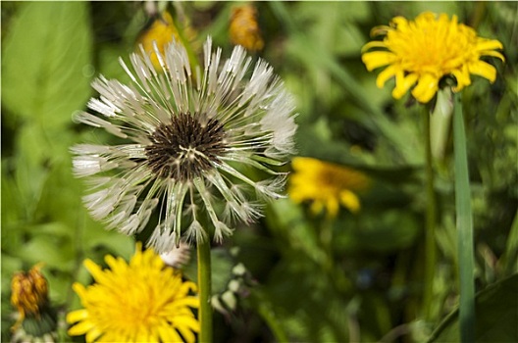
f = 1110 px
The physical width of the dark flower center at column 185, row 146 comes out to 0.017m.
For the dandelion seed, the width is 0.046m.
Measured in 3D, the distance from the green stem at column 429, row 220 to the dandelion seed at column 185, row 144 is 0.085m.
